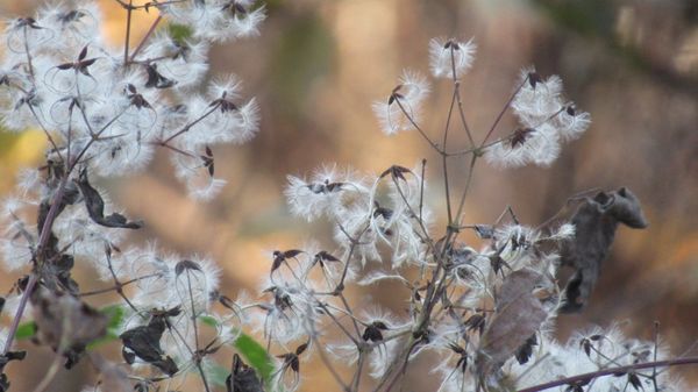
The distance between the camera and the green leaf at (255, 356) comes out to 79.1 cm.
